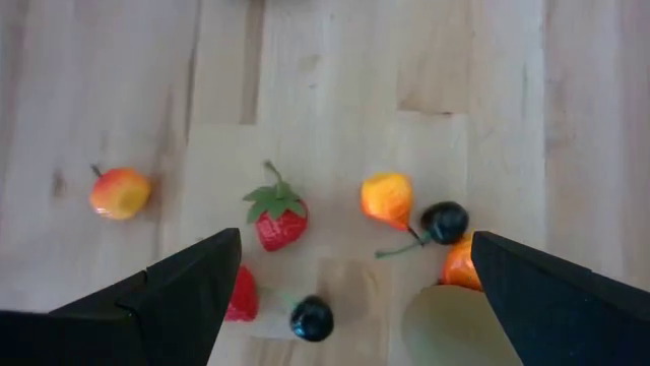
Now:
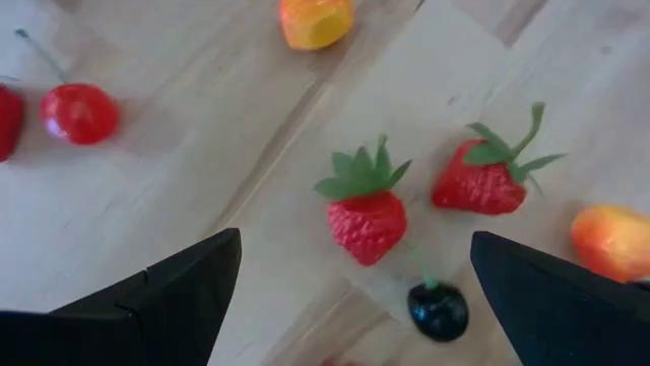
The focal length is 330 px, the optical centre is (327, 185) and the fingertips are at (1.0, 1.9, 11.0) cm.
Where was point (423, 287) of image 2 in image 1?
[292, 311]
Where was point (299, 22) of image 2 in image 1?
[108, 207]
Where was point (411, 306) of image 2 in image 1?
[292, 327]
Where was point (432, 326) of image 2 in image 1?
[311, 334]
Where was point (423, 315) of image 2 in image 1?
[301, 329]
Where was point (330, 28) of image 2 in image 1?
[134, 197]
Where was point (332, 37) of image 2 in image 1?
[141, 199]
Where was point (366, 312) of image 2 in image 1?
[279, 349]
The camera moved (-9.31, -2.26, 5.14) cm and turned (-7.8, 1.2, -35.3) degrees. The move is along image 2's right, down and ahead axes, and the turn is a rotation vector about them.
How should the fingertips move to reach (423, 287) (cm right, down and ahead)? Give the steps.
Same point in image 1: (292, 311)
Lens distortion: small
Corrected for the turn = (292, 311) rotated by (7.8, -1.2, 35.3) degrees = (235, 221)
Shift in x = 235 - 423 = -188 px
Pixels from centre = 235 - 327 = -92 px
Depth = (focal length * move right - pixels from centre * move ahead) / shift = (330 * (-9.31) - (-92) * 5.14) / (-188) = (-3072.3 - (-472.88)) / (-188) = -2599.42 / (-188) = 13.8 cm
Right of the camera = (x - centre x) * depth / focal length = (423 - 327) * 13.8 / 330 = 4.0 cm
Down from the camera = (y - centre y) * depth / focal length = (287 - 185) * 13.8 / 330 = 4.3 cm
Offset = (right, down, depth) - fingertips = (4.0, 4.3, 13.8) - (1.0, 1.9, 11.0) = (3.0, 2.4, 2.8) cm
Between the fingers? no
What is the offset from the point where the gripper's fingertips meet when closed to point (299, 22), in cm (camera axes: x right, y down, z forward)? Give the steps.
Same point in image 1: (108, 207)
Lens distortion: small
Corrected for the turn = (108, 207) rotated by (7.8, -1.2, 35.3) degrees = (135, 26)
Shift in x = 135 - 299 = -164 px
Pixels from centre = 135 - 327 = -192 px
Depth = (focal length * move right - pixels from centre * move ahead) / shift = (330 * (-9.31) - (-192) * 5.14) / (-164) = (-3072.3 - (-986.88)) / (-164) = -2085.42 / (-164) = 12.7 cm
Right of the camera = (x - centre x) * depth / focal length = (299 - 327) * 12.7 / 330 = -1.1 cm
Down from the camera = (y - centre y) * depth / focal length = (22 - 185) * 12.7 / 330 = -6.3 cm
Offset = (right, down, depth) - fingertips = (-1.1, -6.3, 12.7) - (1.0, 1.9, 11.0) = (-2.1, -8.2, 1.7) cm
Between the fingers? no
